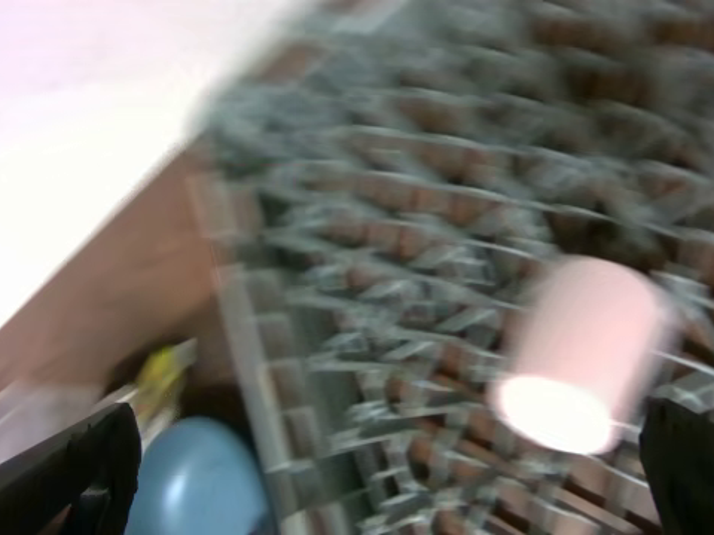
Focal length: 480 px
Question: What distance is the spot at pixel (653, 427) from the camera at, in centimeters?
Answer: roughly 8.6 cm

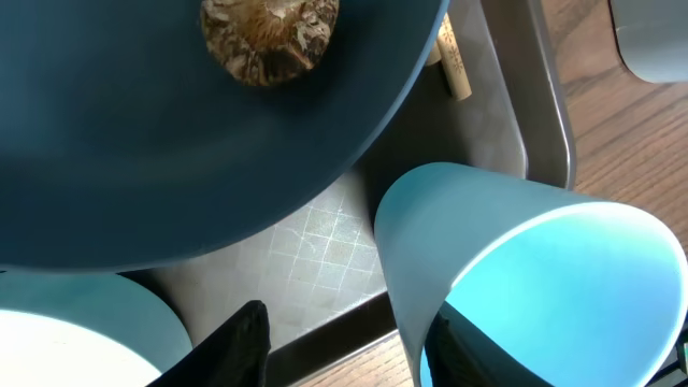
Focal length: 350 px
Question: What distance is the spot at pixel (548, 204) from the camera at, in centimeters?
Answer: roughly 7.9 cm

